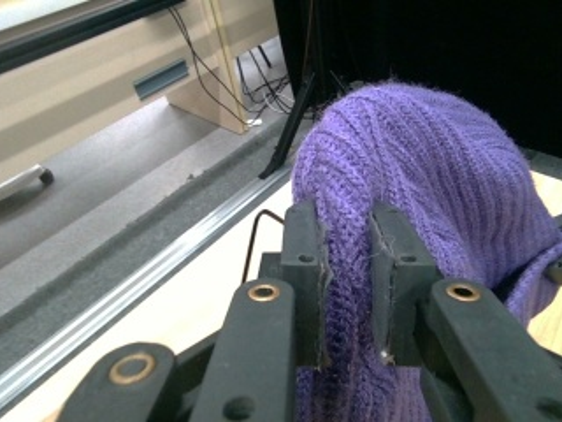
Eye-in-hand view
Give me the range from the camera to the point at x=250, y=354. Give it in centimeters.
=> I'd say 5.6 cm.
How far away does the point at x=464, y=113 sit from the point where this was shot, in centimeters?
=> I'd estimate 15.3 cm.
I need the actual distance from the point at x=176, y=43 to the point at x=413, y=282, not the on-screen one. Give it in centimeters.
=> Roughly 143.4 cm.
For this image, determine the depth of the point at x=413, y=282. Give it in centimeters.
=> Close to 7.7 cm.
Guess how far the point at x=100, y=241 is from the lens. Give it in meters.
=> Roughly 1.348 m from the viewpoint.
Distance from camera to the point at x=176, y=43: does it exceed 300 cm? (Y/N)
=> N.
